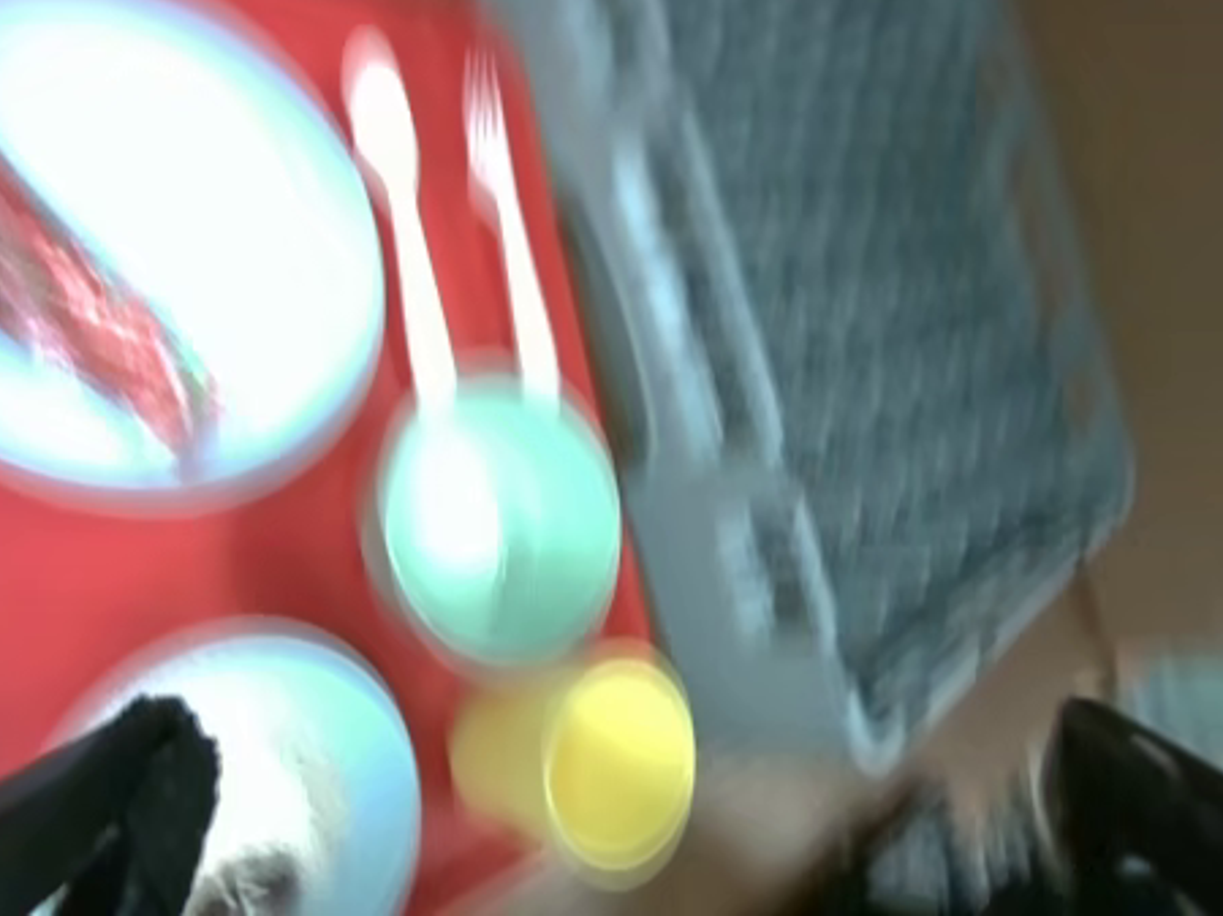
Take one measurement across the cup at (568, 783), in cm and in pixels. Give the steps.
Physical span ≈ 9.4 cm
Opposite edges: (474, 809), (695, 750)
Apparent span = √((695 - 474)² + (809 - 750)²) = 229 px
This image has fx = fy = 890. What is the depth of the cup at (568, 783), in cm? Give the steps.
Depth = focal length × physical span / apparent span = 890 × 9.4 / 229 = 36.5 cm
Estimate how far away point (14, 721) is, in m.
0.27
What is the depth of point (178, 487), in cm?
31.7
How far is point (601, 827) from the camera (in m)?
0.35
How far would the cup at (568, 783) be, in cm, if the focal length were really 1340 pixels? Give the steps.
Depth = focal length × physical span / apparent span = 1340 × 9.4 / 229 = 55.0 cm
